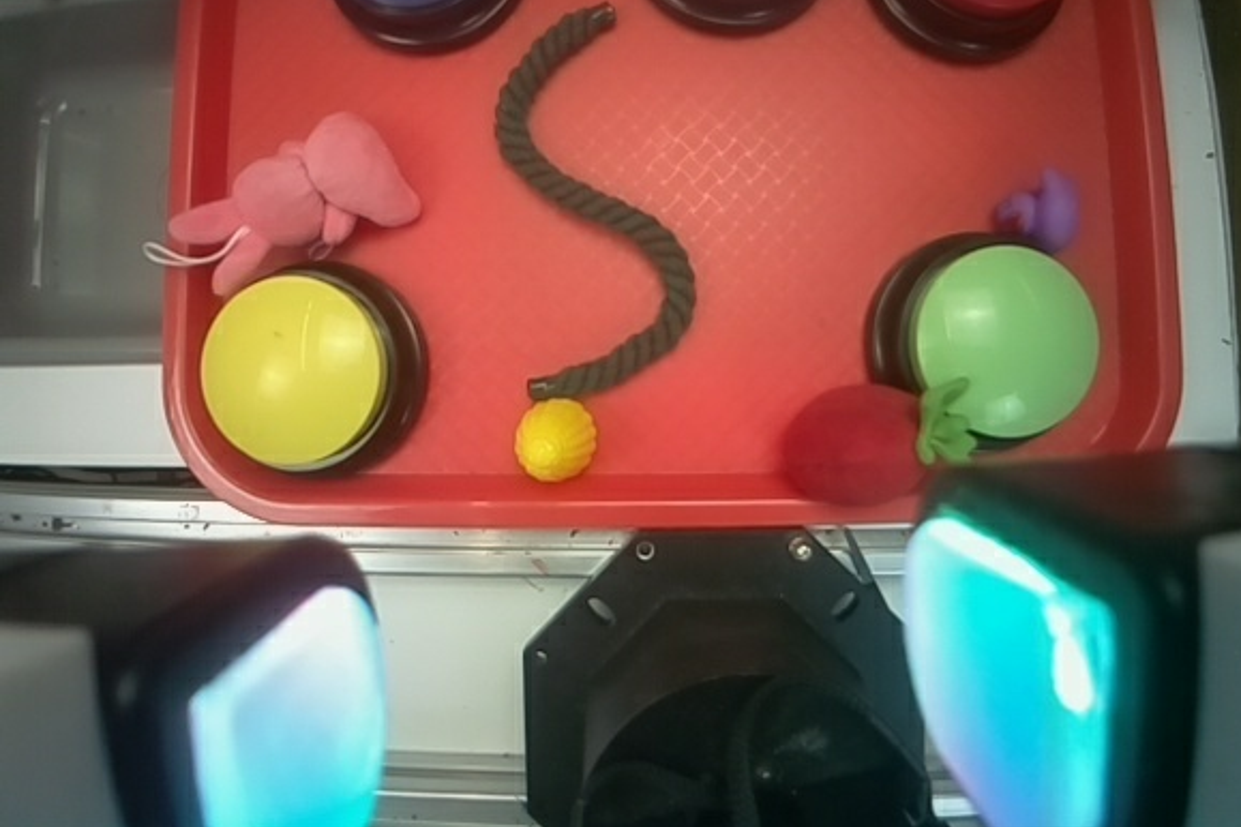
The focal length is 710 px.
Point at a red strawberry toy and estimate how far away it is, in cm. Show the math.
Pixel: (858, 442)
Edge pixels: (782, 446), (973, 442)
Size in the image = √((973 - 782)² + (446 - 442)²) = 191 px
Physical size ≈ 6.9 cm
Depth = focal length · physical size / size in the image = 710 · 6.9 / 191 = 25.6 cm
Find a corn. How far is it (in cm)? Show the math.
Pixel: (556, 440)
Edge pixels: (556, 399), (556, 483)
Size in the image = 483 - 399 = 84 px
Physical size ≈ 3.2 cm
Depth = focal length · physical size / size in the image = 710 · 3.2 / 84 = 27.0 cm
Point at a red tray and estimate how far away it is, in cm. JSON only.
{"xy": [665, 446], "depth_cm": 28.3}
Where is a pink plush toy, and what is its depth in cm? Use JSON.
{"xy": [298, 200], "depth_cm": 25.4}
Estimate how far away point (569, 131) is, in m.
0.287
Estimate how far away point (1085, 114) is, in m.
0.293
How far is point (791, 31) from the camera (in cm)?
29.1
